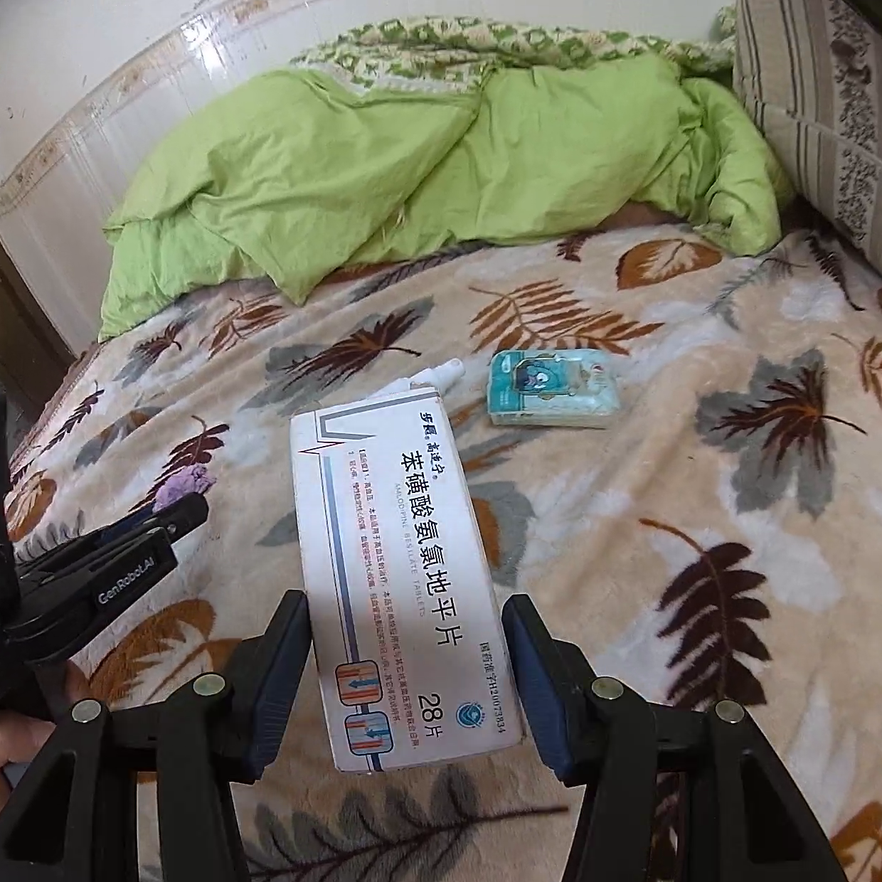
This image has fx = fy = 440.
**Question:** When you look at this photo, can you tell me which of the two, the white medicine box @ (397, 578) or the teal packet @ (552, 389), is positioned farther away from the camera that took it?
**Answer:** the teal packet

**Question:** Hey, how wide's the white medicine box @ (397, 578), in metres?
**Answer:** around 0.049 m

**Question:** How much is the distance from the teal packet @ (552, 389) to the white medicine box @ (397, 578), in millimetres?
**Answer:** around 177 mm

